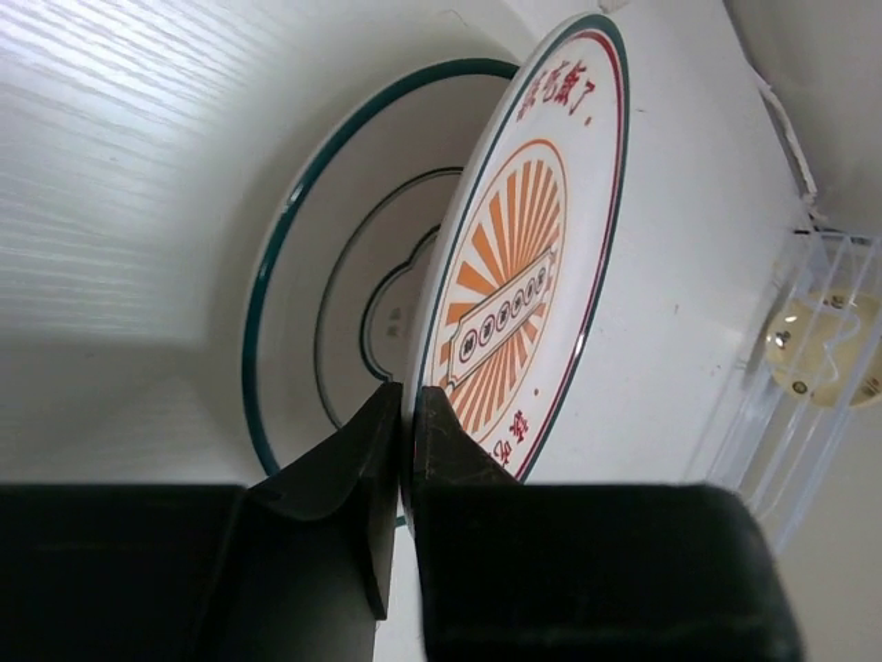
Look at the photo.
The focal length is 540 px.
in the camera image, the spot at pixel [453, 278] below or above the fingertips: above
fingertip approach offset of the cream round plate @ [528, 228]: 7 centimeters
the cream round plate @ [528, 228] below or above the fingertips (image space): above
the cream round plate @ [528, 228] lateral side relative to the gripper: right
